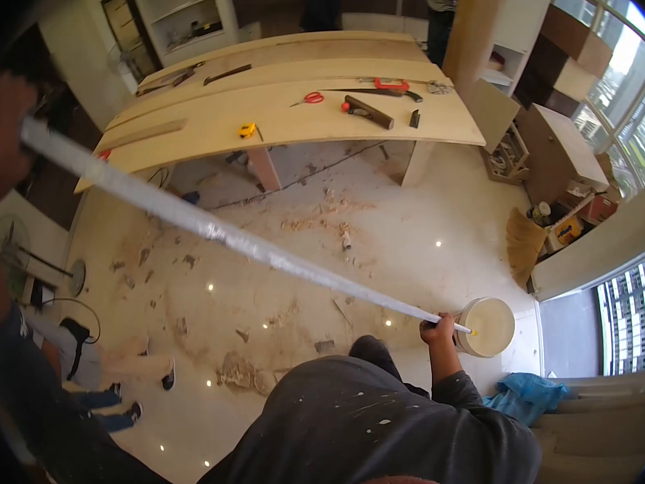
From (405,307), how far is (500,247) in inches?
58.41

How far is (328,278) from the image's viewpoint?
0.307 m

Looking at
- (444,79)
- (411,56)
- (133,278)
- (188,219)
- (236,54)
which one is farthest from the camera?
(133,278)

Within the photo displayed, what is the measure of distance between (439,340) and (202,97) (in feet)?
4.913

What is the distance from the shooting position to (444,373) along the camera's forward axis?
1.468 ft

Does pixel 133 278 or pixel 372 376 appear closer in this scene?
pixel 372 376

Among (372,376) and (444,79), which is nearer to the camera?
(372,376)

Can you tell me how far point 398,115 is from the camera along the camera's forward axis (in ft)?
3.051

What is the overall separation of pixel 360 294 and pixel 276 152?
1742 millimetres

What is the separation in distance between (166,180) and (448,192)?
228.8 cm

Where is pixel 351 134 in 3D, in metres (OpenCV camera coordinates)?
(0.110, -0.420, 0.904)

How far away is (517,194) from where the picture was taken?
5.045 feet

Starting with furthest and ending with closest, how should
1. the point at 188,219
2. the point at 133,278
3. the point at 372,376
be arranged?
the point at 133,278 → the point at 372,376 → the point at 188,219

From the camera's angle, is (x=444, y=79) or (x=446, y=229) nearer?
(x=444, y=79)

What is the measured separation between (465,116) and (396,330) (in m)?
1.196

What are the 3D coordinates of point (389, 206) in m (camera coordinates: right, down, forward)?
(0.440, -0.236, 1.605)

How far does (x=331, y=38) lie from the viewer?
1336 millimetres

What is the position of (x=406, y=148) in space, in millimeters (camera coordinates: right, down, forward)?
(663, -751, 1824)

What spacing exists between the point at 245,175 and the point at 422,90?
4.426 ft

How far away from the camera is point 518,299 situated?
1210mm

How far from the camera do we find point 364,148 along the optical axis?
1825 mm

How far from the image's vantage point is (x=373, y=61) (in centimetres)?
114.0

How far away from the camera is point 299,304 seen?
1.419 m
